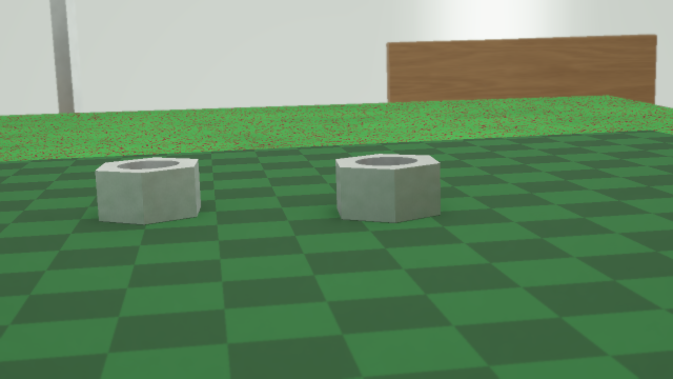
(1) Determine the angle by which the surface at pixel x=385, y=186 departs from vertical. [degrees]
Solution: 0
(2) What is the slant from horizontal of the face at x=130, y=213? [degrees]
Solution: 90
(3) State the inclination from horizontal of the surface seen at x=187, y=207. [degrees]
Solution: 90
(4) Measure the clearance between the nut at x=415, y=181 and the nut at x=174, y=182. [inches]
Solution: 2.2
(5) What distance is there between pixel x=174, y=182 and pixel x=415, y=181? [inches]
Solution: 3.7
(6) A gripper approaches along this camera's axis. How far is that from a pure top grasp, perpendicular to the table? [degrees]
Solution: 80
